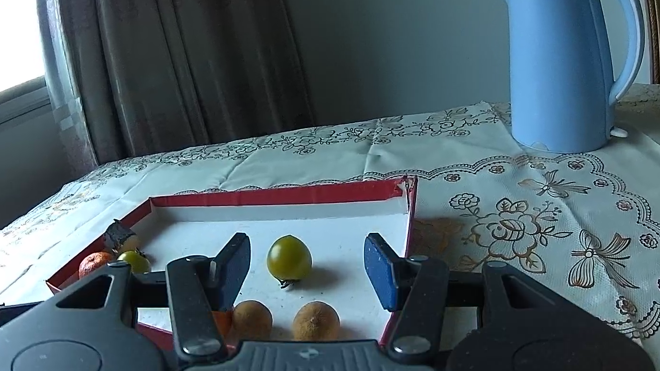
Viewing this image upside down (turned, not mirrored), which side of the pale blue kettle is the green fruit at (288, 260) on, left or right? Right
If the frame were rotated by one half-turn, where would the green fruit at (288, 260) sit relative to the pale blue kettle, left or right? Right
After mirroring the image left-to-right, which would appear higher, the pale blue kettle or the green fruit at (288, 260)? The pale blue kettle
